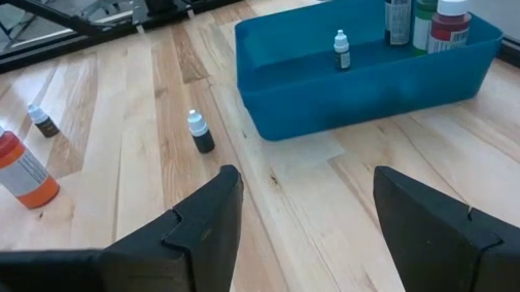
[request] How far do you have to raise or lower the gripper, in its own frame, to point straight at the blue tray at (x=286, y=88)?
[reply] down by 2.3 centimetres
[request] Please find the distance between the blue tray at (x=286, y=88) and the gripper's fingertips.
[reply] approx. 19.7 centimetres
